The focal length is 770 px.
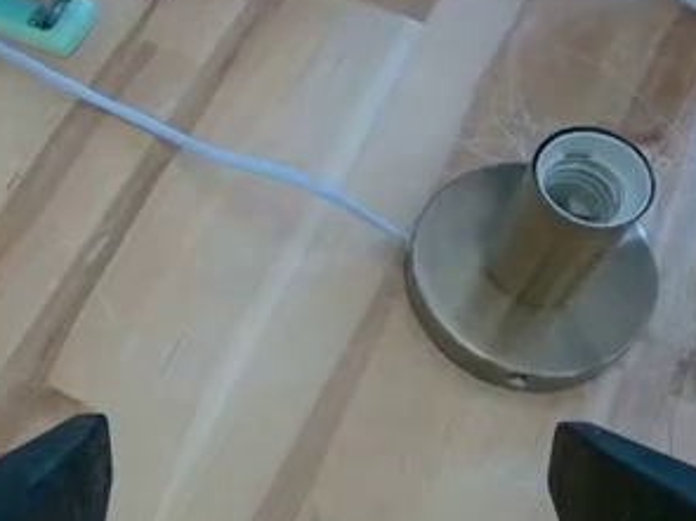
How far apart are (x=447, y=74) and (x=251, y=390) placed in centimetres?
18.8

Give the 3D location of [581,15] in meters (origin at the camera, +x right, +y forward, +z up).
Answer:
(0.116, 0.417, 0.123)

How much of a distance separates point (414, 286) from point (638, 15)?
0.206 m

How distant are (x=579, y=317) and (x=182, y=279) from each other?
0.161 meters

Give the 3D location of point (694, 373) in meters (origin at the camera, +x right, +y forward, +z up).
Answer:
(0.139, 0.328, -0.047)

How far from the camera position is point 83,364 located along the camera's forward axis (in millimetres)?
295

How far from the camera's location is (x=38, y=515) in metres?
0.075

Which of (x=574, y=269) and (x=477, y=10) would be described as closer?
(x=574, y=269)

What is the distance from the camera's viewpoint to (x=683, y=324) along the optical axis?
33.8 cm

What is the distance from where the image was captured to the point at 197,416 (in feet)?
0.954

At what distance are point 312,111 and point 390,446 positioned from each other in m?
0.163

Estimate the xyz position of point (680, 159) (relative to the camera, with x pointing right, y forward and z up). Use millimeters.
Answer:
(151, 380, 46)

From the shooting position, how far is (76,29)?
369 millimetres

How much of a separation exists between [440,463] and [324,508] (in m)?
0.048

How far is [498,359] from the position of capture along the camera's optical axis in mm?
303

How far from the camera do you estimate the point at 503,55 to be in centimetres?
39.9

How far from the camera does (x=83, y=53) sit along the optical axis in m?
0.370

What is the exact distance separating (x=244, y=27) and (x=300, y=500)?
23.6 cm

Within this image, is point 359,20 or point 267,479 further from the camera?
point 359,20

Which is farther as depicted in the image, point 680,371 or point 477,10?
point 477,10

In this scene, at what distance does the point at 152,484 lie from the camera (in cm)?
27.6
